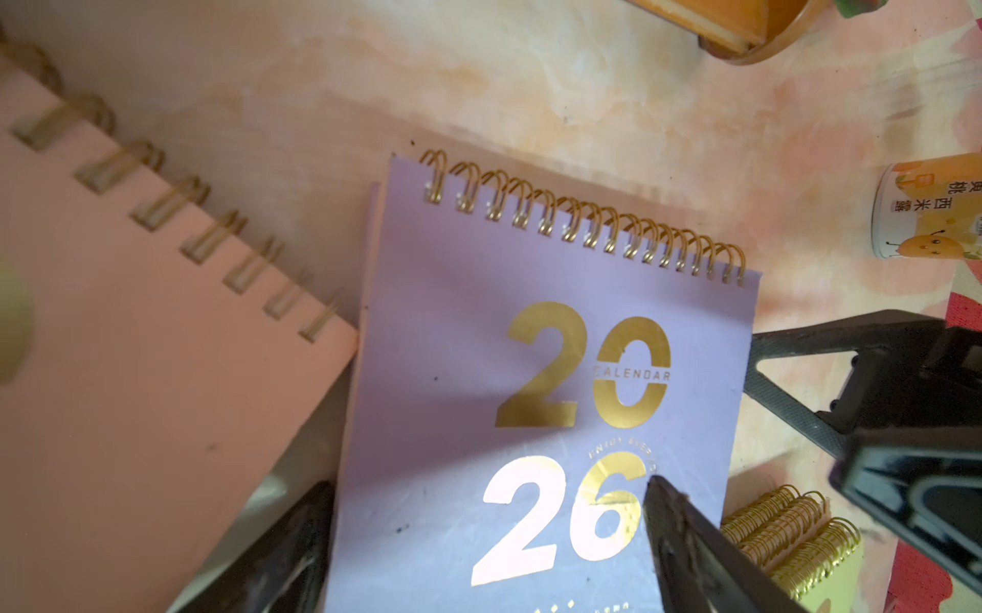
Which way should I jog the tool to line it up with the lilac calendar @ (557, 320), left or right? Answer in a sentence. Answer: Pretty sure it's right.
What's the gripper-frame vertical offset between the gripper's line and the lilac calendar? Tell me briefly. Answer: 1.4 inches up.
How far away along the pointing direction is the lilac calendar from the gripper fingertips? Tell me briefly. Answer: About 1.1 inches.
